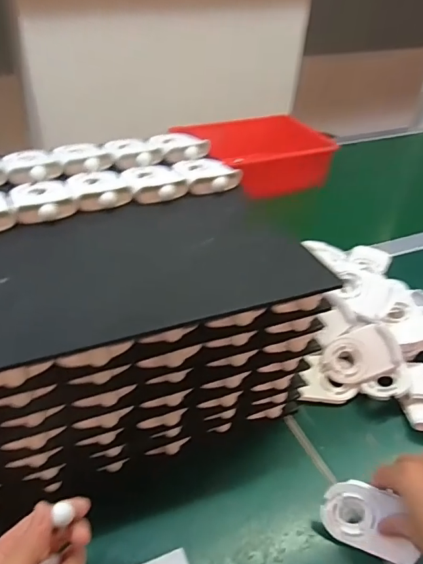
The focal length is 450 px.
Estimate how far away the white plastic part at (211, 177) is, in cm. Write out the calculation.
Edges: (172, 167), (241, 179)
Actual size ≈ 7.9 cm
Size in pixels = sqrt((241 - 172)^2 + (179 - 167)^2) = 70 px
Depth = focal length * actual size / size in pixels = 450 * 7.9 / 70 = 50.8 cm
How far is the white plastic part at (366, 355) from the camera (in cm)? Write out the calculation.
Edges: (323, 372), (394, 338)
Actual size ≈ 9.2 cm
Size in pixels = sqrt((394 - 323)^2 + (372 - 338)^2) = 79 px
Depth = focal length * actual size / size in pixels = 450 * 9.2 / 79 = 52.4 cm
